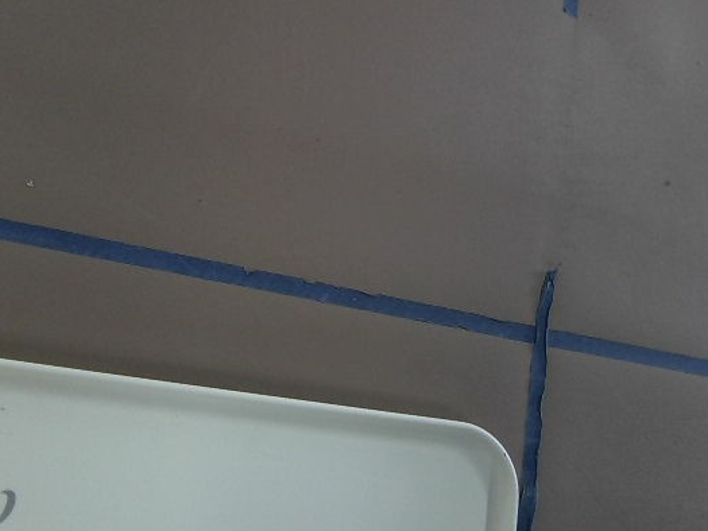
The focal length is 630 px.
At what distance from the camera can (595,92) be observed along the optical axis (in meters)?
0.391

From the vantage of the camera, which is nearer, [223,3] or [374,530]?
[374,530]

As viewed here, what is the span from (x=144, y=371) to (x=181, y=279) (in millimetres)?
47

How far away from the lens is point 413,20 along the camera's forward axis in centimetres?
36.7

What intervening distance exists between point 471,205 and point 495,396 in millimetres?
106

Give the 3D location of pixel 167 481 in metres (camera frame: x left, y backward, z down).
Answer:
(0.085, -0.288, 0.099)

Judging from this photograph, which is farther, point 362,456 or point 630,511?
point 630,511

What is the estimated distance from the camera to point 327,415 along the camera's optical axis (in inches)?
12.16

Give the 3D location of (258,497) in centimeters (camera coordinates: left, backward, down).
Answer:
(4.5, -29.7, 11.0)

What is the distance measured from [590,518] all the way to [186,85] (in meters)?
0.315

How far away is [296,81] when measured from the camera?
341 millimetres

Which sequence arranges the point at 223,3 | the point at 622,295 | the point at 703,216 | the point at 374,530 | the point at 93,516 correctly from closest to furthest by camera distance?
the point at 93,516 < the point at 374,530 < the point at 223,3 < the point at 622,295 < the point at 703,216

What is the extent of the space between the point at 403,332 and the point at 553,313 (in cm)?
9.1

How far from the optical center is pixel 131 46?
320 millimetres

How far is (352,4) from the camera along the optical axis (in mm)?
358

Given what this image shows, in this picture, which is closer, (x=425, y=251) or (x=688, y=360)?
(x=425, y=251)

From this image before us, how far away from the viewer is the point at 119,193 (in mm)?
306

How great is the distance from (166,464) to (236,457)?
0.032 m

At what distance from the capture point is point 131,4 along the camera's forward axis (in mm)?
324

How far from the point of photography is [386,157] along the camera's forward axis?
1.138ft

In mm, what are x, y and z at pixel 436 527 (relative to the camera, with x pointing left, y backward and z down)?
(-41, -315, 131)

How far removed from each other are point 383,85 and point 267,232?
0.359 feet

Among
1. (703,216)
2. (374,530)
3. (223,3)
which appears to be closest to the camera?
(374,530)
